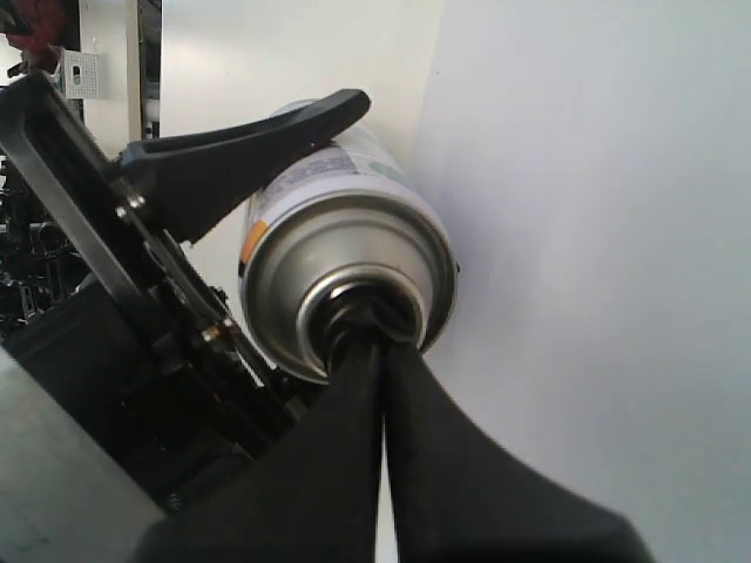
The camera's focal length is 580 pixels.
Question: Please say distance from gripper finger tip until the can at pixel 339,251. Report lengths in centimetres. Tell me briefly.
Answer: Estimated at 5.0 cm.

